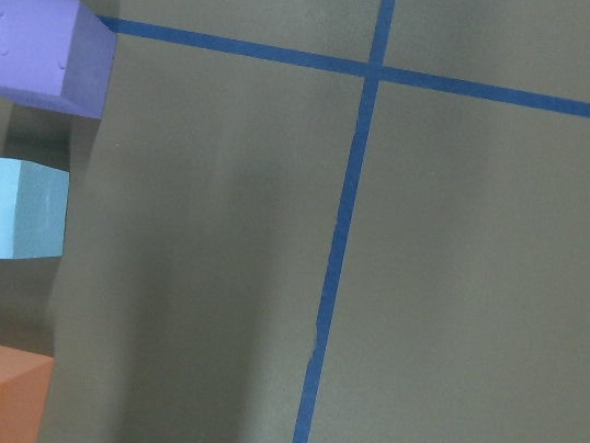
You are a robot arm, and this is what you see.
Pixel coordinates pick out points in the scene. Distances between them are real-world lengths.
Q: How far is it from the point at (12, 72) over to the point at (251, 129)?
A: about 15.0 cm
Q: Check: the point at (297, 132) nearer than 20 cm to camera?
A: no
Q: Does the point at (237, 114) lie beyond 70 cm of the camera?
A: no
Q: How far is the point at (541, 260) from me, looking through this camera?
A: about 34.6 cm
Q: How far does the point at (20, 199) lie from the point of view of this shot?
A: about 29.5 cm
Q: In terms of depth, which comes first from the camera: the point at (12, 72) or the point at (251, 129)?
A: the point at (12, 72)
